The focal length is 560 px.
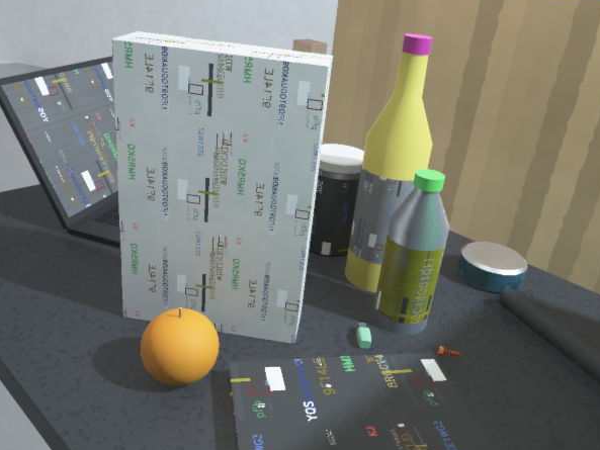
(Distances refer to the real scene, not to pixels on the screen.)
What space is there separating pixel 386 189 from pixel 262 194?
0.178 metres

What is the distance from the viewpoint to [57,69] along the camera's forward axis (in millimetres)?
781

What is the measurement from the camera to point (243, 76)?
47.0 centimetres

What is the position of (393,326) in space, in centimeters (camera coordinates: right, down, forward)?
(10.3, 11.2, 61.7)

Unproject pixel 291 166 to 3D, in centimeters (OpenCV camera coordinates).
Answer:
(-0.7, -5.3, 50.0)

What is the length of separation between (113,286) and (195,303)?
12.8 cm

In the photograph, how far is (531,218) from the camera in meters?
1.052

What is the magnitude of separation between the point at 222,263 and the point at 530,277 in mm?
450

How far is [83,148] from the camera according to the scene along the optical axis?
79.3 cm

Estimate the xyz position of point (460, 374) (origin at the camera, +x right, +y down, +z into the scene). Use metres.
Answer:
(0.163, 0.152, 0.568)

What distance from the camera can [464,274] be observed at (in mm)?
732

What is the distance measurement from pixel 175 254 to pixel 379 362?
0.746 ft

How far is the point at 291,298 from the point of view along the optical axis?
560mm

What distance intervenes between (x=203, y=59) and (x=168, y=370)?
0.268 m

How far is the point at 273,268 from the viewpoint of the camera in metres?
0.548

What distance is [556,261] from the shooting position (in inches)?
40.94

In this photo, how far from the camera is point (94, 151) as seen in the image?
811 millimetres
